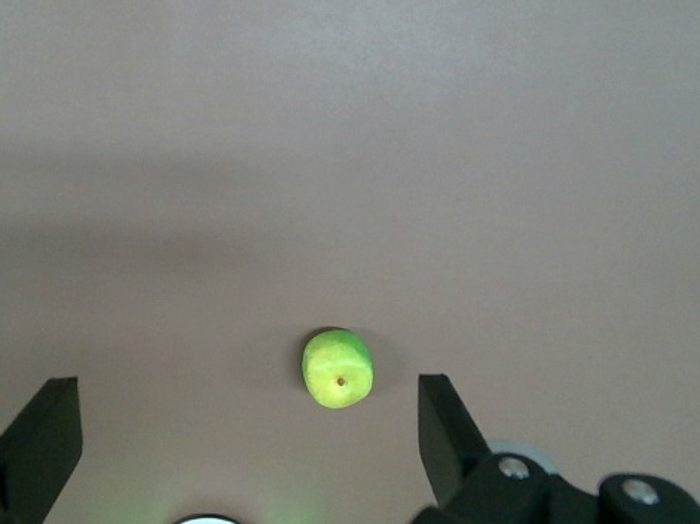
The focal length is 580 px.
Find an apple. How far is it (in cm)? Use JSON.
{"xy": [338, 364], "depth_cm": 61.2}
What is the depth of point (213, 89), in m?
0.627
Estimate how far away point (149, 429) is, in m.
0.695
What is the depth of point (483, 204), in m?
0.653
